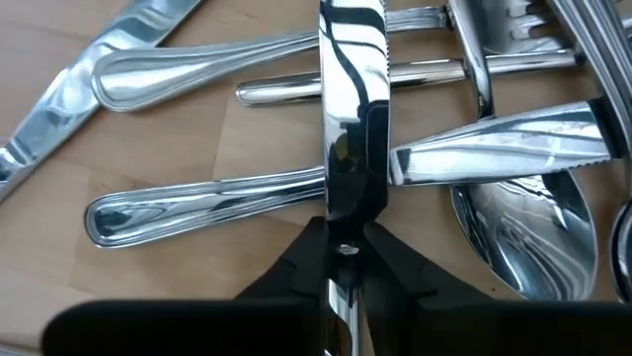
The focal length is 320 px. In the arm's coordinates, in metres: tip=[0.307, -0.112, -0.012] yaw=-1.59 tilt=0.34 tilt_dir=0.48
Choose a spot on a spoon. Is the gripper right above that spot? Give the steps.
Spoon: pixel (525, 221)
Spot straight below the gripper: (344, 233)
Error right in the image ~ 0.052 m
Error up in the image ~ 0.008 m
Image right, in the arm's axes = (cos(yaw), sin(yaw)) = (cos(-1.59), sin(-1.59)) = (-0.019, -1.000)
Image up, in the arm's axes = (-sin(yaw), cos(yaw)) = (1.000, -0.019)
Move = error right * image right + error up * image up = 0.052 * (-0.019, -1.000) + 0.008 * (1.000, -0.019) = (0.007, -0.052) m
Goal = tip + move = (0.307, -0.112) + (0.007, -0.052) = (0.314, -0.164) m
Distance to move = sqrt(0.007**2 + (-0.052)**2) = 0.052 m
Lined up (within 0.02 m)? 0.052 >= 0.02, so no
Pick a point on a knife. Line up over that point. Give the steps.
Knife: pixel (148, 20)
Spot straight below the gripper: (344, 233)
Error right in the image ~ -0.066 m
Error up in the image ~ 0.071 m
Image right, in the arm's axes = (cos(yaw), sin(yaw)) = (cos(-1.59), sin(-1.59)) = (-0.019, -1.000)
Image up, in the arm's axes = (-sin(yaw), cos(yaw)) = (1.000, -0.019)
Move = error right * image right + error up * image up = -0.066 * (-0.019, -1.000) + 0.071 * (1.000, -0.019) = (0.072, 0.065) m
Goal = tip + move = (0.307, -0.112) + (0.072, 0.065) = (0.379, -0.047) m
Distance to move = sqrt(0.072**2 + 0.065**2) = 0.097 m
Lined up to begin with (within 0.02 m)? 0.097 >= 0.02, so no
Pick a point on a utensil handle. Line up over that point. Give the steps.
Utensil handle: pixel (132, 218)
Spot straight below the gripper: (344, 233)
Error right in the image ~ -0.072 m
Error up in the image ~ 0.004 m
Image right, in the arm's axes = (cos(yaw), sin(yaw)) = (cos(-1.59), sin(-1.59)) = (-0.019, -1.000)
Image up, in the arm's axes = (-sin(yaw), cos(yaw)) = (1.000, -0.019)
Move = error right * image right + error up * image up = -0.072 * (-0.019, -1.000) + 0.004 * (1.000, -0.019) = (0.005, 0.072) m
Goal = tip + move = (0.307, -0.112) + (0.005, 0.072) = (0.312, -0.040) m
Distance to move = sqrt(0.005**2 + 0.072**2) = 0.072 m
Lined up to begin with (within 0.02 m)? 0.072 >= 0.02, so no
